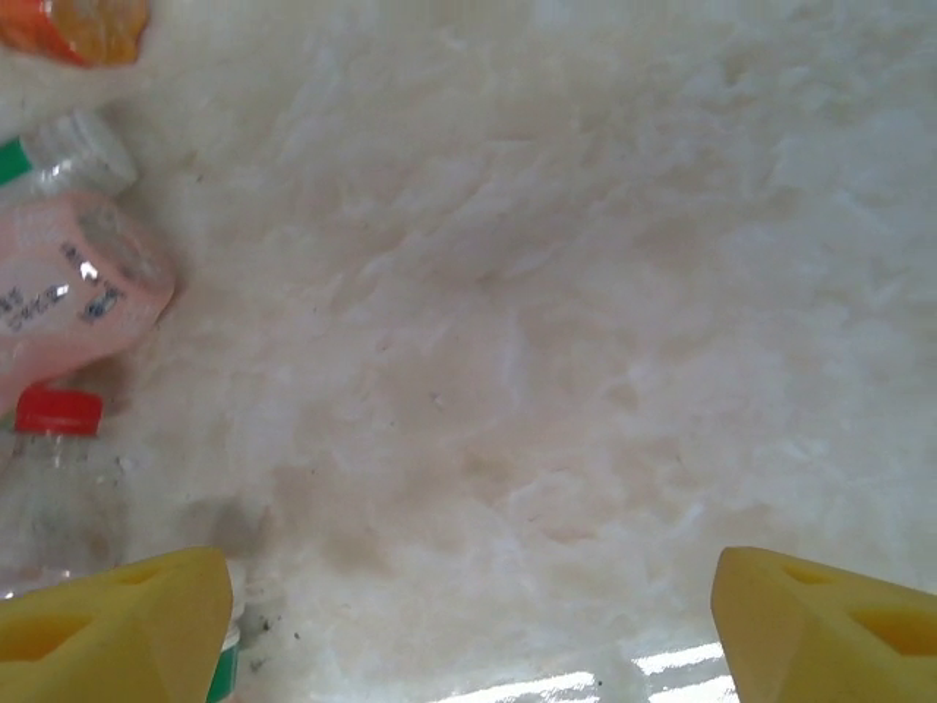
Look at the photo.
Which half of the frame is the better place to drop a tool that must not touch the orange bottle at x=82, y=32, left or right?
right
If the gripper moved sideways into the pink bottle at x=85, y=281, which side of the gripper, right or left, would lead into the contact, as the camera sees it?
left
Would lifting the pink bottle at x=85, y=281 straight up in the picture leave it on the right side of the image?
no
